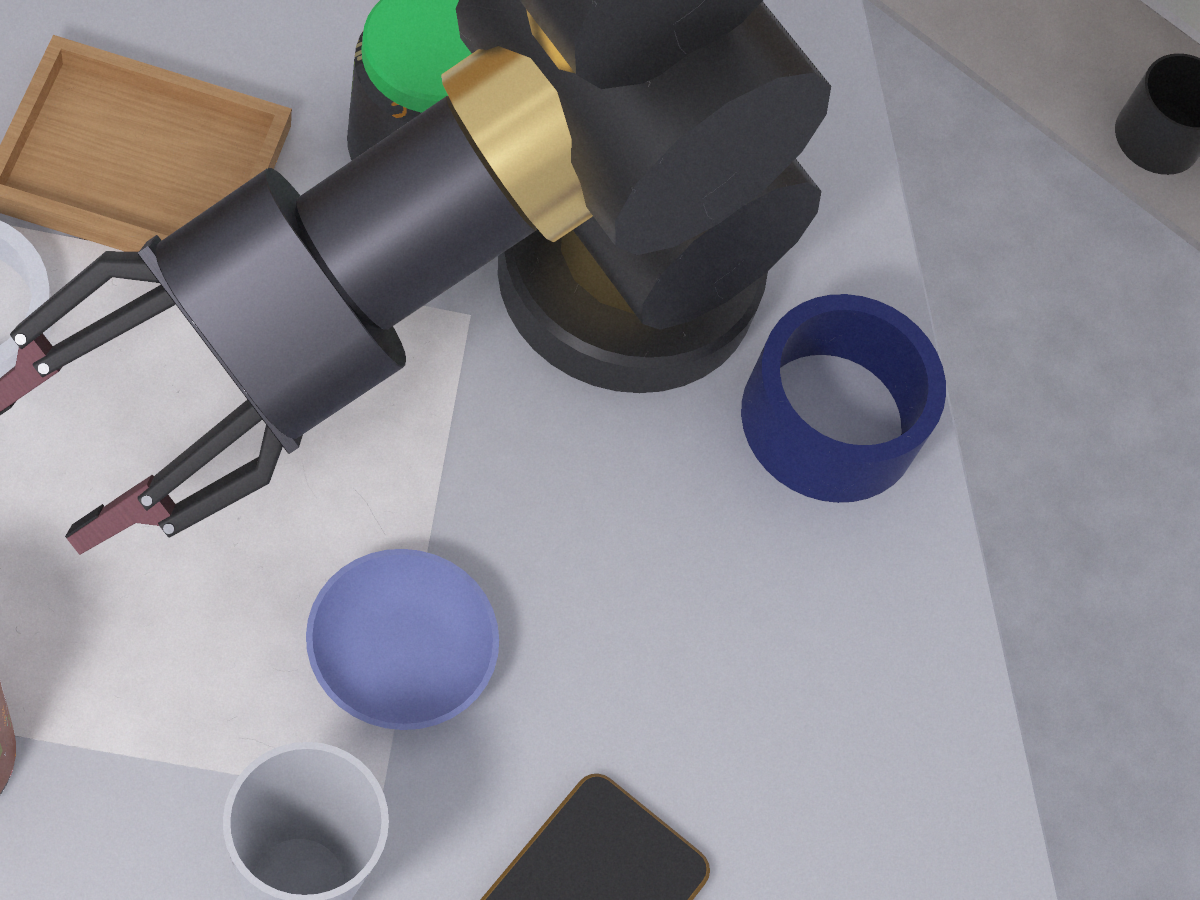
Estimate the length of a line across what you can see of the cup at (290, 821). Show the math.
True size ≈ 6.6 cm
Edge pixels: (223, 821), (388, 821)
Apparent size = 388 - 223 = 165 px
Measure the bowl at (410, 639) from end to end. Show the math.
True size ≈ 8.9 cm
Edge pixels: (306, 639), (498, 639)
Apparent size = 498 - 306 = 192 px
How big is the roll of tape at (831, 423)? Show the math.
True size ≈ 10.6 cm
Edge pixels: (797, 492), (890, 306)
Apparent size = sqrt((890 - 797)^2 + (492 - 306)^2) = 208 px
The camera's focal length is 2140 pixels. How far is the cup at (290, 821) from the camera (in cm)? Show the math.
Distance = focal length * true size / apparent size = 2140 * 6.6 / 165 = 85.6 cm
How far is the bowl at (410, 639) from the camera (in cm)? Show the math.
Distance = focal length * true size / apparent size = 2140 * 8.9 / 192 = 99.2 cm
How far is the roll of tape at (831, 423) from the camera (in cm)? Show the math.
Distance = focal length * true size / apparent size = 2140 * 10.6 / 208 = 109.1 cm
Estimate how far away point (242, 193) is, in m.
0.855
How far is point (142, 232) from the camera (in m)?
1.072
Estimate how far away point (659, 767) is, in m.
1.010
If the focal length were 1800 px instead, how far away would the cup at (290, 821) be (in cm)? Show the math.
Distance = focal length * true size / apparent size = 1800 * 6.6 / 165 = 72.0 cm
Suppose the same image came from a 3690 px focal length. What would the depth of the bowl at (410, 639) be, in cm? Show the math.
Distance = focal length * true size / apparent size = 3690 * 8.9 / 192 = 171.0 cm
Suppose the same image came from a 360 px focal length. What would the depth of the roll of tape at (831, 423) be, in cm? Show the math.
Distance = focal length * true size / apparent size = 360 * 10.6 / 208 = 18.3 cm
